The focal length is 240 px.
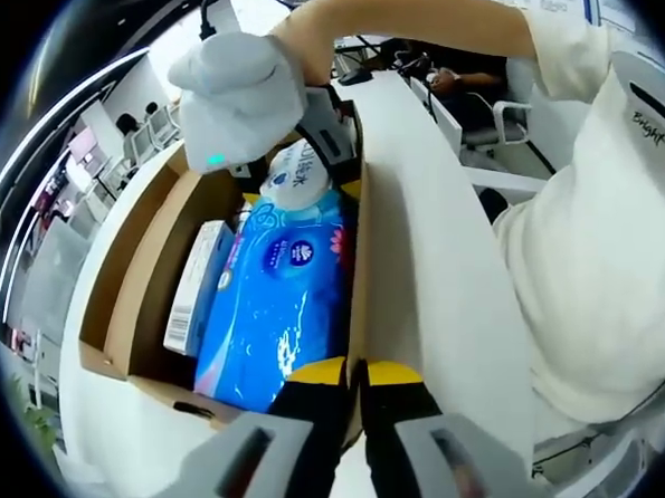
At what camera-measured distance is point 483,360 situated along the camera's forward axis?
13.5 cm

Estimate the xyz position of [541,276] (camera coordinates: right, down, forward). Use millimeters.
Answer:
(200, 25, 159)

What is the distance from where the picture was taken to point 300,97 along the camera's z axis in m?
0.108

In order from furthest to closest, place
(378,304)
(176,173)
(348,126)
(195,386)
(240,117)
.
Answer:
(176,173), (378,304), (348,126), (195,386), (240,117)

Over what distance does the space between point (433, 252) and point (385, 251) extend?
0.145 feet

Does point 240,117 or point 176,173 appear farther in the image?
point 176,173

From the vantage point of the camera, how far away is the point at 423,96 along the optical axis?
499mm

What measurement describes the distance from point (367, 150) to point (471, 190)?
154 mm

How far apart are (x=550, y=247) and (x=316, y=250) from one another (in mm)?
222

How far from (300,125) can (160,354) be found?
203 mm

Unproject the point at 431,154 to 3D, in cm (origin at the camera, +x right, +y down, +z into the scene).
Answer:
(13.0, -12.7, 27.6)

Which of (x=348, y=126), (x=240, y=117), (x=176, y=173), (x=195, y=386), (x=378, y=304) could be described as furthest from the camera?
(x=176, y=173)

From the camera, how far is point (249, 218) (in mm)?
204

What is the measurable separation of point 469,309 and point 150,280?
0.252 metres

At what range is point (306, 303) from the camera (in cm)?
13.5

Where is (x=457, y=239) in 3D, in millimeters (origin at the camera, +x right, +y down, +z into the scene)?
(117, -10, 198)

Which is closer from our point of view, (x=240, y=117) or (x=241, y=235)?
(x=240, y=117)

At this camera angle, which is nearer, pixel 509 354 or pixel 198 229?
pixel 509 354

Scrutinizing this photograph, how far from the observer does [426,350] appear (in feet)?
0.505

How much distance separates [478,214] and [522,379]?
16.4 cm

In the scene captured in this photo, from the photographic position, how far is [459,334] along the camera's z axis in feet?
0.500

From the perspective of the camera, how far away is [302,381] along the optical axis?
0.079m

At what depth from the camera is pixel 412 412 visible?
0.058 metres
